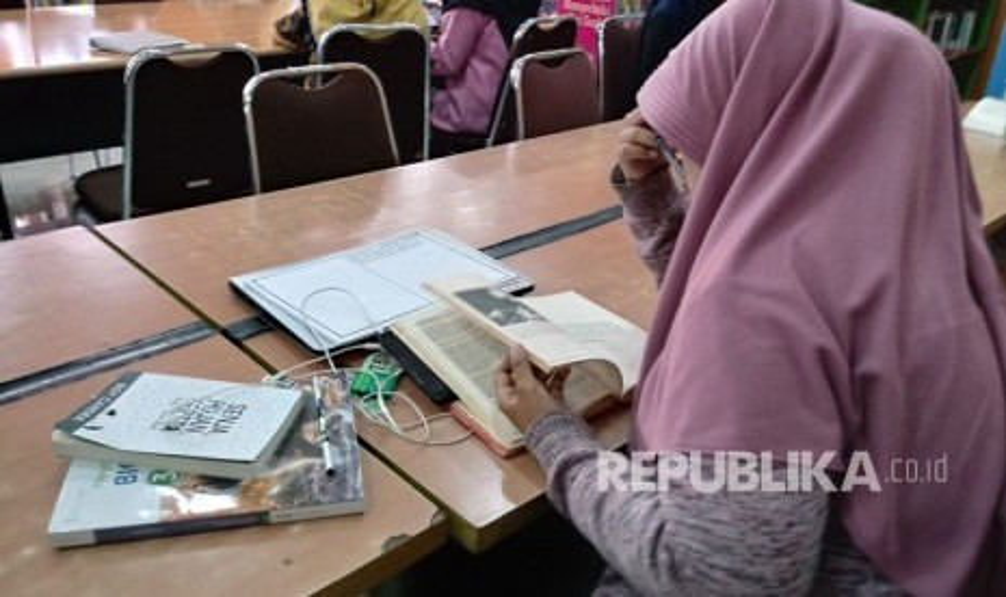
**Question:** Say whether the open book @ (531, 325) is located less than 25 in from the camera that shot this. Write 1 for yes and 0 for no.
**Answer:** 0

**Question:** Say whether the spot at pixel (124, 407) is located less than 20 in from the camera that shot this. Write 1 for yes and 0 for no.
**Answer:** 0

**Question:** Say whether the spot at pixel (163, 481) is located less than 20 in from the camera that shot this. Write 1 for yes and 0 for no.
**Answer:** 0

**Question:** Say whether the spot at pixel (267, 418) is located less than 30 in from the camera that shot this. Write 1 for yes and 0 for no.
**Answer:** 0

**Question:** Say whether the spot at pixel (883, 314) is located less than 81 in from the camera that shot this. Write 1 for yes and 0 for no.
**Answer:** 1

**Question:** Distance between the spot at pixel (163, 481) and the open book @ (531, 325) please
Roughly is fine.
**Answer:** roughly 0.39 m

